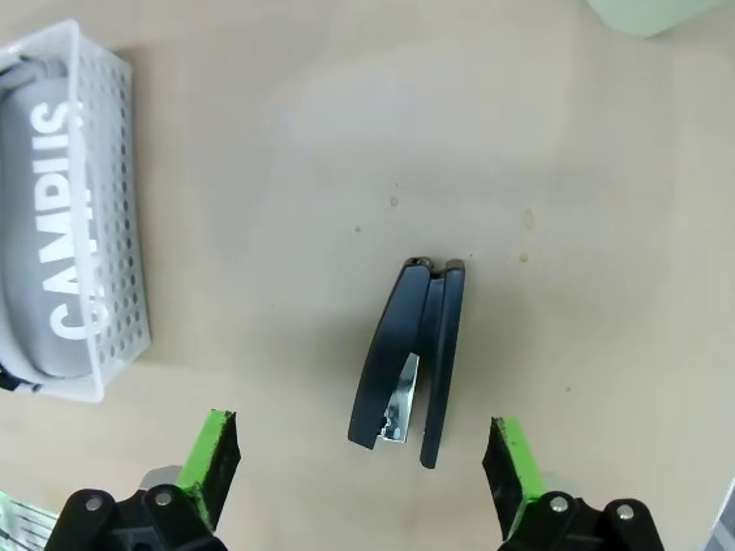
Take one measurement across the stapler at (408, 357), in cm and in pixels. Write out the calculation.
Physical size ≈ 4.6 cm
Edge pixels: (369, 349), (452, 366)
Size in the image = √((452 − 369)² + (366 − 349)²) = 85 px
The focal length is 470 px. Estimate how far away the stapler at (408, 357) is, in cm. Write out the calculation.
Distance from the camera = focal length × physical size / size in the image = 470 × 4.6 / 85 = 25.4 cm
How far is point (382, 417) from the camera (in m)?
0.258
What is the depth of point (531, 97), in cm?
23.7
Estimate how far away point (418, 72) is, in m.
0.245
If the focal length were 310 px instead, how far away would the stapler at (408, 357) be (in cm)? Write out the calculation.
Distance from the camera = focal length × physical size / size in the image = 310 × 4.6 / 85 = 16.8 cm
